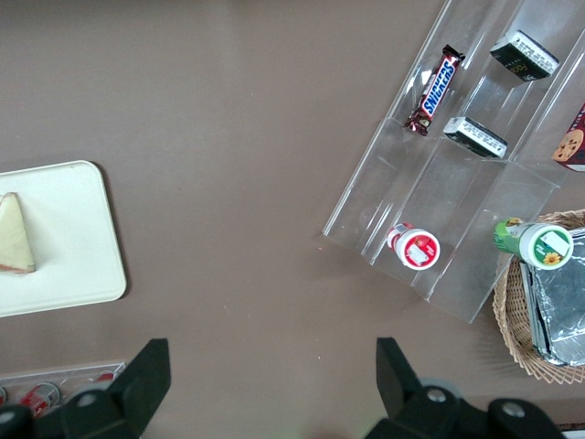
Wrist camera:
> I want to know how far the tray located at (69, 265) is from the camera.
640 mm
> From where this photo was taken, how far away is the spot at pixel (391, 197)?
613 mm
> Going by depth from the camera, is the spot at pixel (266, 38) the nearer one relative to the spot at pixel (256, 424)? (Y/N)
Y
> Which is the more distant of the spot at pixel (294, 215) and the spot at pixel (479, 223)?
the spot at pixel (294, 215)
> Find the distance between the spot at pixel (266, 256) and the camera.
633 mm
